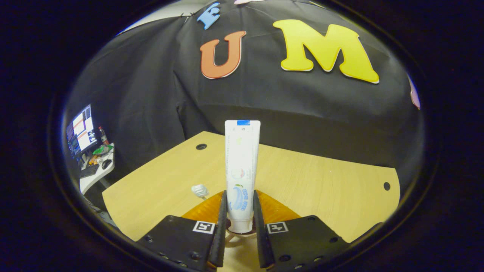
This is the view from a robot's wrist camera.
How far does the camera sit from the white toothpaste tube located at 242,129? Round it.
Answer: 0.11m
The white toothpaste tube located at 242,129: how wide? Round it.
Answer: 0.03m
